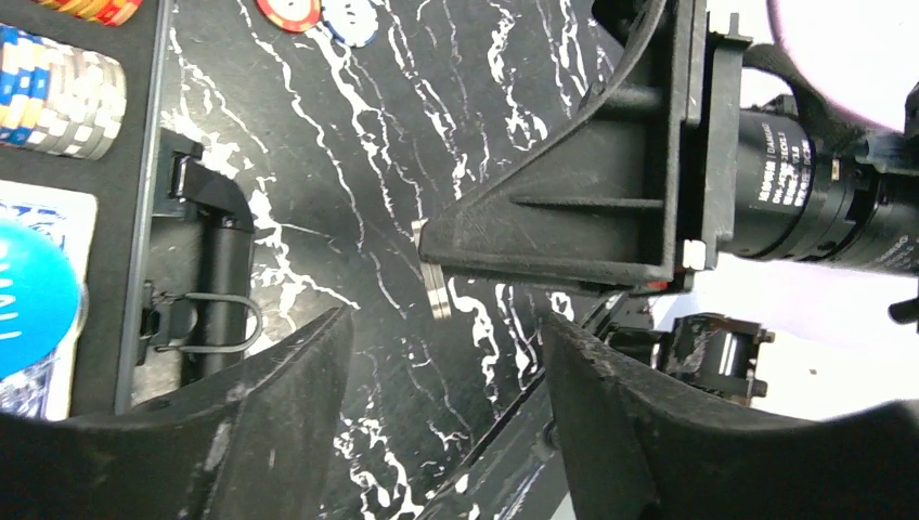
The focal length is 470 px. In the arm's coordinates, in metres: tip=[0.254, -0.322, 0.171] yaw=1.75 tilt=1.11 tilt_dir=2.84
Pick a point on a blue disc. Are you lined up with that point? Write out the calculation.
Blue disc: pixel (39, 287)
Where the gripper would land if it went straight down: (258, 305)
Error right in the picture ≈ -0.096 m
Error up in the picture ≈ 0.010 m
Picture right, in the arm's axes = (cos(yaw), sin(yaw)) = (cos(1.75), sin(1.75)) = (-0.178, 0.984)
Picture up, in the arm's axes = (-sin(yaw), cos(yaw)) = (-0.984, -0.178)
Move = error right × picture right + error up × picture up = -0.096 × (-0.178, 0.984) + 0.010 × (-0.984, -0.178) = (0.007, -0.096) m
New position = tip + move = (0.254, -0.322) + (0.007, -0.096) = (0.261, -0.418) m
Length of the move = √(0.007² + (-0.096)²) = 0.096 m
Lined up (within 0.02 m)? 0.096 ≥ 0.02, so no
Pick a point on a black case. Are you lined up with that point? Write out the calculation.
Black case: pixel (113, 178)
Where the gripper would land if it went straight down: (258, 305)
Error right in the picture ≈ -0.075 m
Error up in the picture ≈ 0.051 m
Picture right, in the arm's axes = (cos(yaw), sin(yaw)) = (cos(1.75), sin(1.75)) = (-0.178, 0.984)
Picture up, in the arm's axes = (-sin(yaw), cos(yaw)) = (-0.984, -0.178)
Move = error right × picture right + error up × picture up = -0.075 × (-0.178, 0.984) + 0.051 × (-0.984, -0.178) = (-0.037, -0.083) m
New position = tip + move = (0.254, -0.322) + (-0.037, -0.083) = (0.217, -0.405) m
Length of the move = √((-0.037)² + (-0.083)²) = 0.091 m
Lined up (within 0.02 m)? 0.091 ≥ 0.02, so no
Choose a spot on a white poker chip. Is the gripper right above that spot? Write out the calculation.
White poker chip: pixel (349, 29)
Where the gripper would land if it went straight down: (258, 305)
Error right in the picture ≈ 0.052 m
Error up in the picture ≈ 0.175 m
Picture right, in the arm's axes = (cos(yaw), sin(yaw)) = (cos(1.75), sin(1.75)) = (-0.178, 0.984)
Picture up, in the arm's axes = (-sin(yaw), cos(yaw)) = (-0.984, -0.178)
Move = error right × picture right + error up × picture up = 0.052 × (-0.178, 0.984) + 0.175 × (-0.984, -0.178) = (-0.181, 0.020) m
New position = tip + move = (0.254, -0.322) + (-0.181, 0.020) = (0.073, -0.302) m
Length of the move = √((-0.181)² + 0.020²) = 0.182 m
Lined up (within 0.02 m)? 0.182 ≥ 0.02, so no
